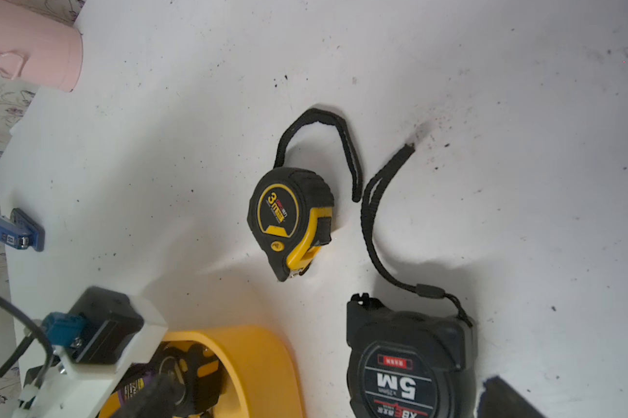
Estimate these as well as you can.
Input: Tell me if the tool tip is pointed at the larger yellow-and-black tape measure seen at [289, 219] with no more than 5 centimetres of miss.
1. No
2. Yes
Output: 2
Input: what's the forward distance to the larger yellow-and-black tape measure seen at [289, 219] from the fingertips along the gripper's pointing direction
1. 8.2 centimetres
2. 34.2 centimetres
3. 21.2 centimetres
4. 13.2 centimetres
Output: 4
